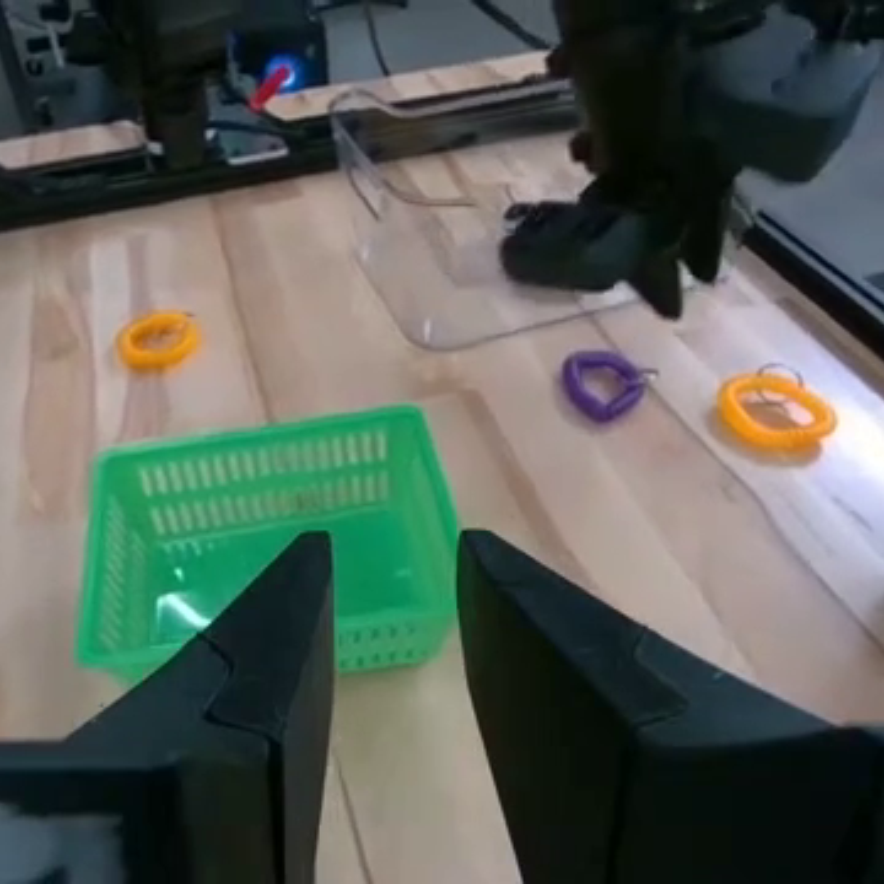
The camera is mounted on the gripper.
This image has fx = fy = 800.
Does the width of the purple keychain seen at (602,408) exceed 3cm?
yep

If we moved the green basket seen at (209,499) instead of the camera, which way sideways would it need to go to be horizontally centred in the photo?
right

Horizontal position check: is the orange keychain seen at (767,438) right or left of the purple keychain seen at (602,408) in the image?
right

